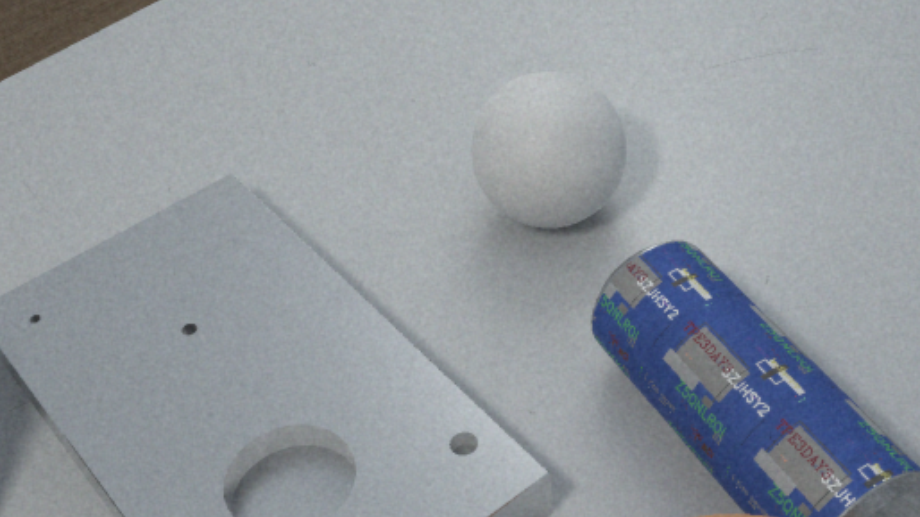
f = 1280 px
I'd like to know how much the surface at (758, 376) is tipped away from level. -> approx. 9 degrees
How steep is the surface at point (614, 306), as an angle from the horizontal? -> approx. 55 degrees
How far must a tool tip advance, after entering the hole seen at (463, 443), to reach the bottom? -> approx. 0.7 cm
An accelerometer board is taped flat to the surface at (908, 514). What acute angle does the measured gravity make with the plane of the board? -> approx. 0 degrees
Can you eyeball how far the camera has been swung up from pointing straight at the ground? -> approx. 45 degrees
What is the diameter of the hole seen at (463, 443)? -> approx. 1.0 cm
